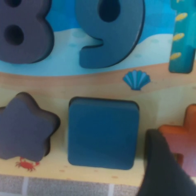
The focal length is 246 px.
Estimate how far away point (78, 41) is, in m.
0.11
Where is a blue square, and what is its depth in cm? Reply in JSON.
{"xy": [104, 132], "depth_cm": 11.8}
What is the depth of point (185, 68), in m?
0.11
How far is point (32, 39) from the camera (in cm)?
10.9
